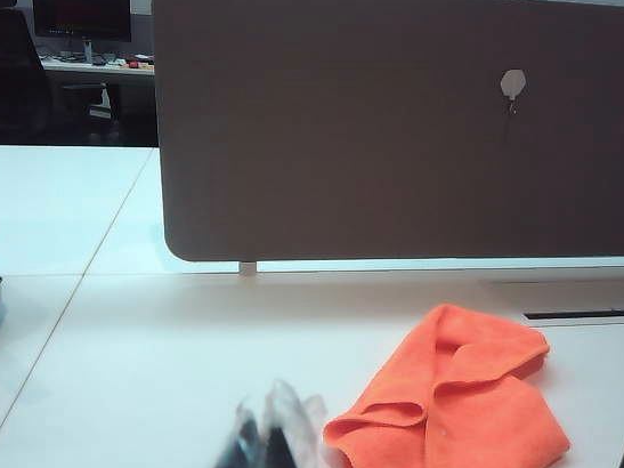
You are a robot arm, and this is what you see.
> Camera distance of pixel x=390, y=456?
about 36.9 cm
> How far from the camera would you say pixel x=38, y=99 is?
about 292.2 cm
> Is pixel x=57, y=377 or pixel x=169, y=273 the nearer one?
pixel x=57, y=377
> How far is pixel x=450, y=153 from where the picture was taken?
about 64.6 cm
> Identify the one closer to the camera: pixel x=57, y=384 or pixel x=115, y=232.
pixel x=57, y=384
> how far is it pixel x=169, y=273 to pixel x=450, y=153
about 38.7 cm
